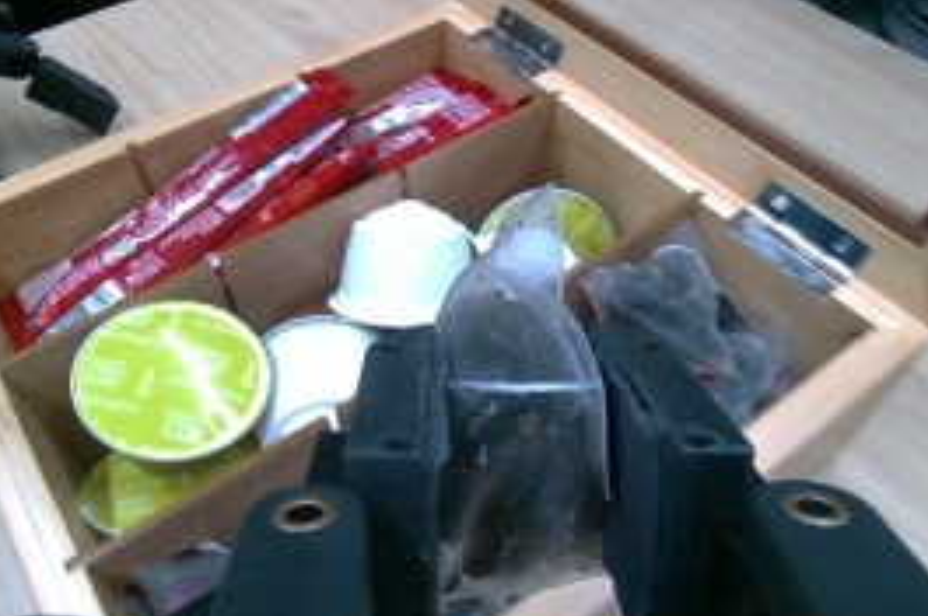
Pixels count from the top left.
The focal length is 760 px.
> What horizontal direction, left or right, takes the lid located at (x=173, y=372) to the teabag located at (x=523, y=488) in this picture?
right
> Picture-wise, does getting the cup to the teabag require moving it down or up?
down
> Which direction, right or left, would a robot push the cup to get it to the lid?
left
